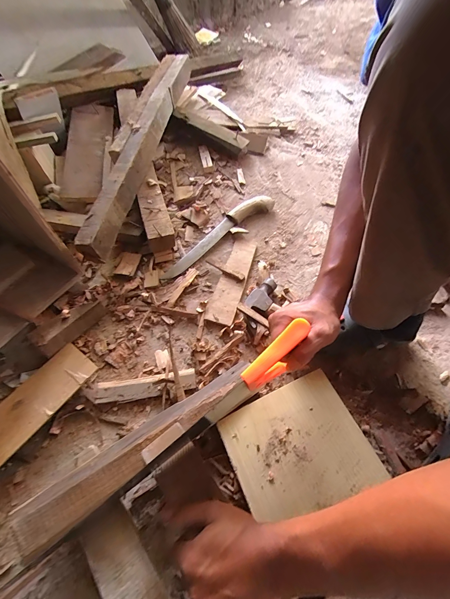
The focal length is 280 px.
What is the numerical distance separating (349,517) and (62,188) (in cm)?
87.9

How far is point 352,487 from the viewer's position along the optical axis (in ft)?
1.325

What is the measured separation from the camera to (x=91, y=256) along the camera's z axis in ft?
1.865

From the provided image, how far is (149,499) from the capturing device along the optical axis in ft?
1.383

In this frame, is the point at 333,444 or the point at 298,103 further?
the point at 298,103

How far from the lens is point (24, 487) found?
0.435 metres

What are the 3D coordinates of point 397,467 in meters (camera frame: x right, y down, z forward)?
(0.263, 0.256, 0.430)

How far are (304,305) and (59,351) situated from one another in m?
0.457

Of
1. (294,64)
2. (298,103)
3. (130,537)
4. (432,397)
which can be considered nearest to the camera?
(130,537)

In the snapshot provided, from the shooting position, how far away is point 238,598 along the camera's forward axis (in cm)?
27.0

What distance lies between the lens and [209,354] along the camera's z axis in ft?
1.786

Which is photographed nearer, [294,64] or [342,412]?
[342,412]

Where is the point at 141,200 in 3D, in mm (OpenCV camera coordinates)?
(-206, -245, 700)

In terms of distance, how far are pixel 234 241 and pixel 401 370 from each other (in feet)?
1.471

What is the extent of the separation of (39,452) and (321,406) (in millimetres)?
467

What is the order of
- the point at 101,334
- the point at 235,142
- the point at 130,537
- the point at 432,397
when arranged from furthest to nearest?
the point at 235,142, the point at 101,334, the point at 432,397, the point at 130,537

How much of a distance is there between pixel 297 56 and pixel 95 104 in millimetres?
1156

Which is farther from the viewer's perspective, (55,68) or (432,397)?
(55,68)

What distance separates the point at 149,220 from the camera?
2.180ft

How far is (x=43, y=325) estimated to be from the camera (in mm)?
538

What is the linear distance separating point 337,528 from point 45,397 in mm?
476

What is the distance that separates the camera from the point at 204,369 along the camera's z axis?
0.521 meters

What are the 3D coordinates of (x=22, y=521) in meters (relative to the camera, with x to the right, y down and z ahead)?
(-0.237, 0.260, 0.331)
